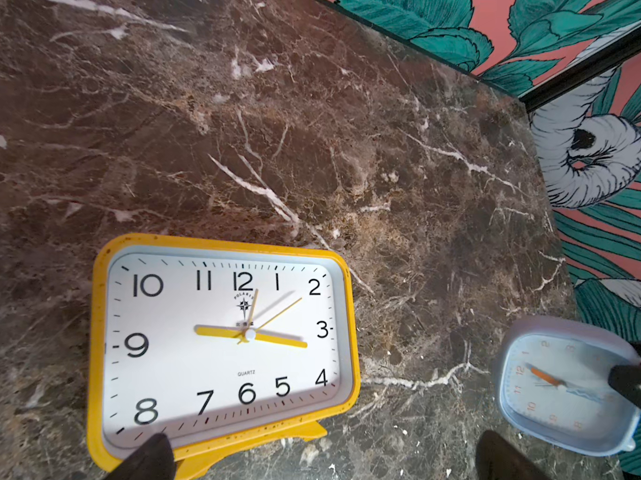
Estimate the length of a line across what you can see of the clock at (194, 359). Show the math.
Actual span ≈ 14.4 cm
Edges: (90, 356), (358, 366)
Span in pixels = √((358 − 90)² + (366 − 356)²) = 268 px
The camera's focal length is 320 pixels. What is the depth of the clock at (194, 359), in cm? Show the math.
Distance = focal length × actual span ÷ span in pixels = 320 × 14.4 ÷ 268 = 17.2 cm
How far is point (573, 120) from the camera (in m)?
0.629
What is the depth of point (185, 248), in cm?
15.9
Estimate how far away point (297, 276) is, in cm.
20.9
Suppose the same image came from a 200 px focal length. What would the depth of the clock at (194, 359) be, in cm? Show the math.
Distance = focal length × actual span ÷ span in pixels = 200 × 14.4 ÷ 268 = 10.7 cm
